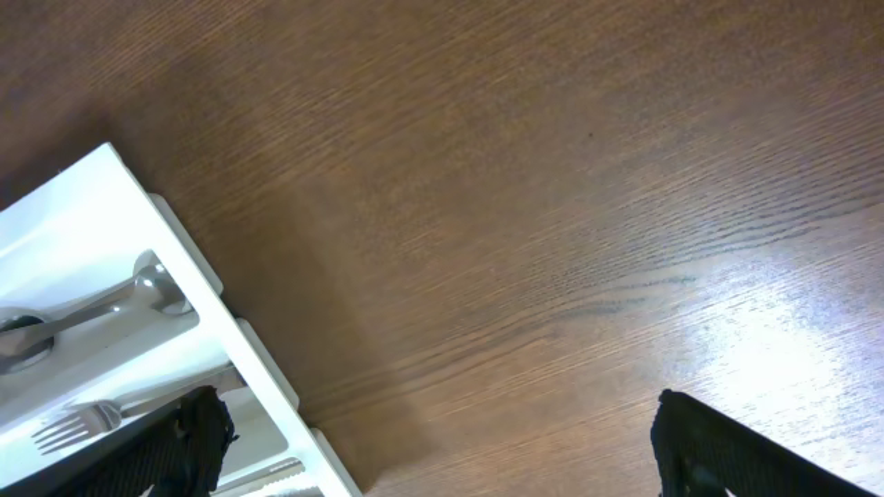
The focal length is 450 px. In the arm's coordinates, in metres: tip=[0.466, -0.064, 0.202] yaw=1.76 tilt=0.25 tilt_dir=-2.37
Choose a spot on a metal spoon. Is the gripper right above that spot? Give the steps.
Metal spoon: pixel (148, 290)
Spot straight below the gripper: (483, 231)
Offset right in the image ≈ -0.242 m
Offset up in the image ≈ -0.049 m
Image right, in the arm's axes = (cos(yaw), sin(yaw)) = (cos(1.76), sin(1.76)) = (-0.188, 0.982)
Image up, in the arm's axes = (-sin(yaw), cos(yaw)) = (-0.982, -0.188)
Move = offset right · image right + offset up · image up = -0.242 · (-0.188, 0.982) + (-0.049) · (-0.982, -0.188) = (0.094, -0.228) m
New position = tip + move = (0.466, -0.064) + (0.094, -0.228) = (0.560, -0.292) m
Length of the move = √(0.094² + (-0.228)²) = 0.247 m
Lined up (within 0.02 m)? 0.247 ≥ 0.02, so no
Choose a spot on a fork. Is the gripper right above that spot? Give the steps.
Fork: pixel (97, 418)
Spot straight below the gripper: (483, 231)
Offset right in the image ≈ -0.293 m
Offset up in the image ≈ -0.154 m
Image right, in the arm's axes = (cos(yaw), sin(yaw)) = (cos(1.76), sin(1.76)) = (-0.188, 0.982)
Image up, in the arm's axes = (-sin(yaw), cos(yaw)) = (-0.982, -0.188)
Move = offset right · image right + offset up · image up = -0.293 · (-0.188, 0.982) + (-0.154) · (-0.982, -0.188) = (0.206, -0.259) m
New position = tip + move = (0.466, -0.064) + (0.206, -0.259) = (0.672, -0.323) m
Length of the move = √(0.206² + (-0.259)²) = 0.331 m
Lined up (within 0.02 m)? 0.331 ≥ 0.02, so no
